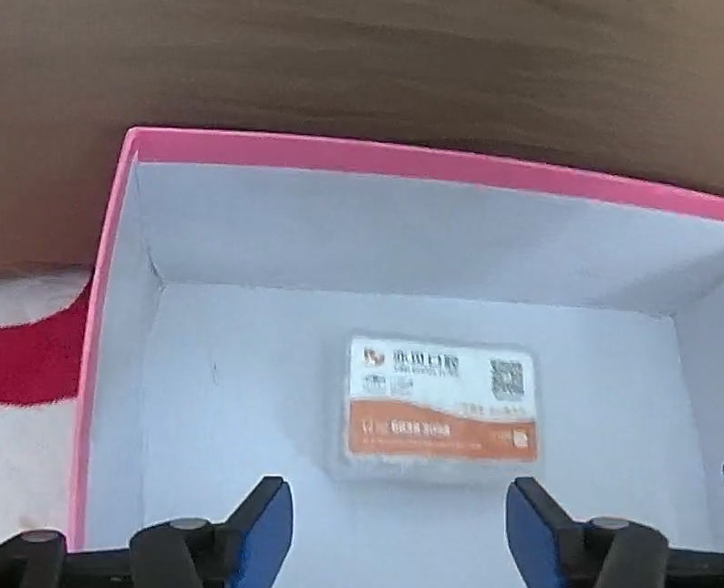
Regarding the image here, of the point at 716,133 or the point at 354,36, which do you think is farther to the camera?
the point at 716,133

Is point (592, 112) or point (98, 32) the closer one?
point (98, 32)

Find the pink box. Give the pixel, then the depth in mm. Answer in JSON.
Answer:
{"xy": [460, 159], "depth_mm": 215}

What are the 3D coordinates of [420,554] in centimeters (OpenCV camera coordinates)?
(2.1, 9.5, 23.7)

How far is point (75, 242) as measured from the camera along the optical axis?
251 millimetres

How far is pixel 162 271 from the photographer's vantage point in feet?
0.86

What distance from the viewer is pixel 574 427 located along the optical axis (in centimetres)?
27.6

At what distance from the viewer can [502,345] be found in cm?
28.7

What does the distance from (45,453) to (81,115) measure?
0.406ft

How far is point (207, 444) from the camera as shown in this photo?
244 mm

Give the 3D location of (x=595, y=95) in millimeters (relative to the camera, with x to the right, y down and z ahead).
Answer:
(76, -66, 209)

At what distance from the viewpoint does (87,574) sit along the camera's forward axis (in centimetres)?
8.5

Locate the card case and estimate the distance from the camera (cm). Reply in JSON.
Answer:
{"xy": [439, 409], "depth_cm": 23.7}

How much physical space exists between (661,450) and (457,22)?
0.20m

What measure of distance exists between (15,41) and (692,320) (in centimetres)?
30.5

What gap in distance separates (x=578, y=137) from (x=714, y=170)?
0.220 feet

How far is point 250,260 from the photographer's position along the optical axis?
0.26 metres

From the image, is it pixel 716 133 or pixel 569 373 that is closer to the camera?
pixel 716 133

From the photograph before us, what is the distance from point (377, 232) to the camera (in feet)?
0.80
